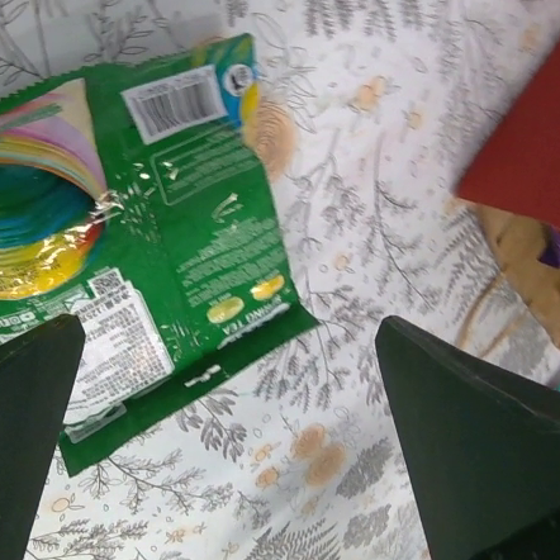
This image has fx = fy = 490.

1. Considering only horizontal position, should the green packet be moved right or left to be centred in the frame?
right
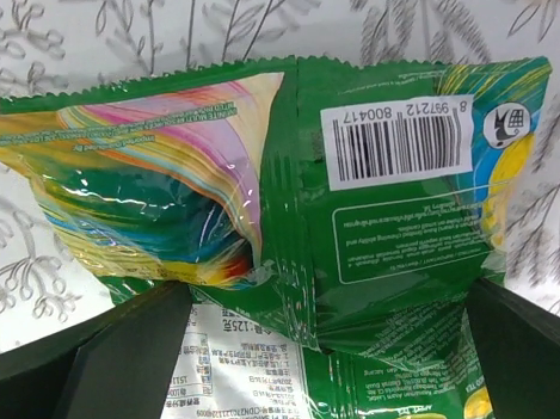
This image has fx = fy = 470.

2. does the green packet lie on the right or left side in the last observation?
right
